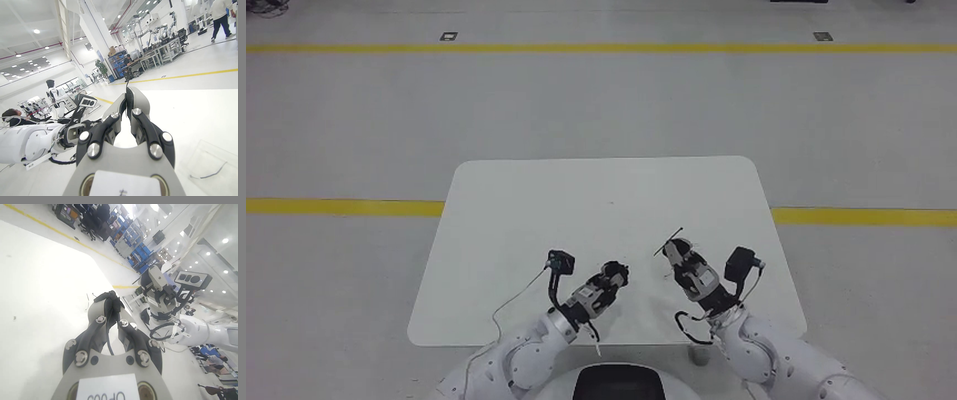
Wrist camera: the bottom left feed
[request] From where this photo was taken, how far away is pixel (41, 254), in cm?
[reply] Roughly 33.4 centimeters from the viewpoint.
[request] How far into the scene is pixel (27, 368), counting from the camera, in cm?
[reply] 16.2 centimeters from the camera.
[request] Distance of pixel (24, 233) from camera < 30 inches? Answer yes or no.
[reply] yes
